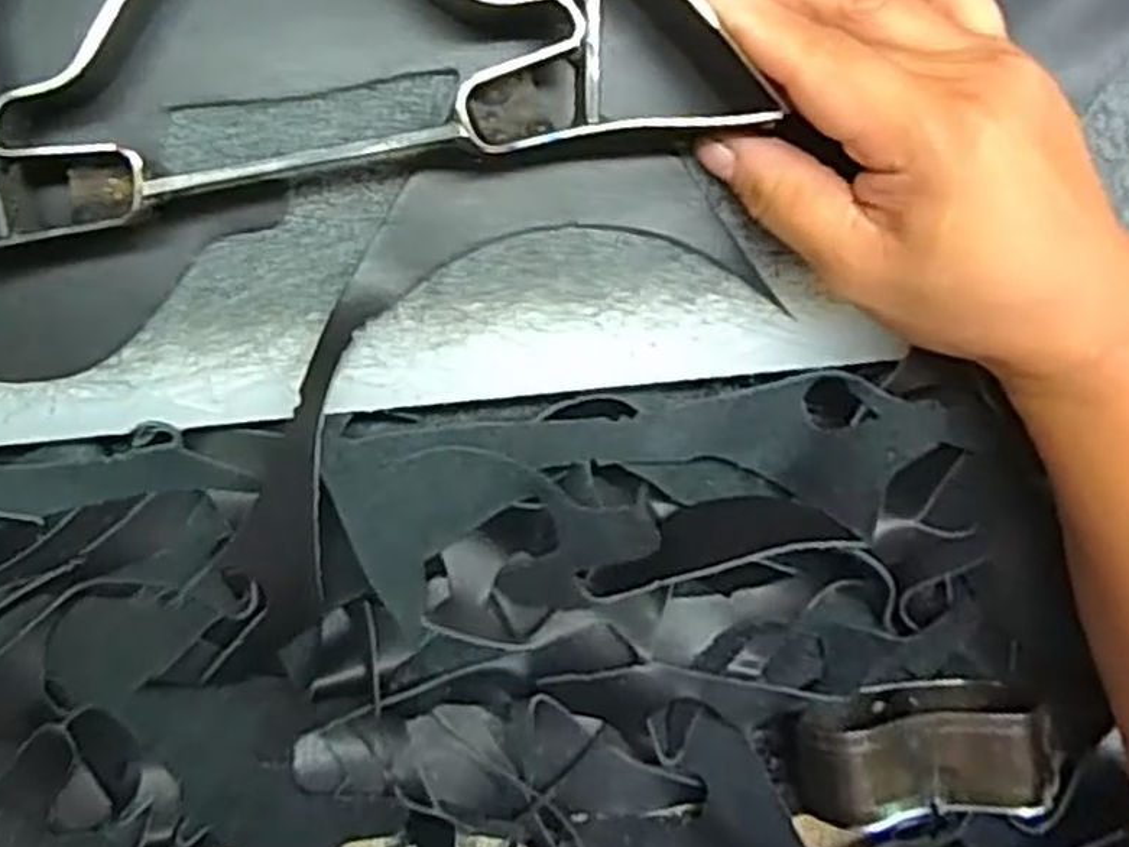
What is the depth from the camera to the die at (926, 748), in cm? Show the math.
Opposite edges: (792, 767), (1058, 742)
Real size across the view ≈ 8.7 cm
Size in the image = sqrt((1058 - 792)^2 + (767 - 742)^2) = 267 px
Focal length ≈ 990 px
Distance = focal length * real size / size in the image = 990 * 8.7 / 267 = 32.3 cm
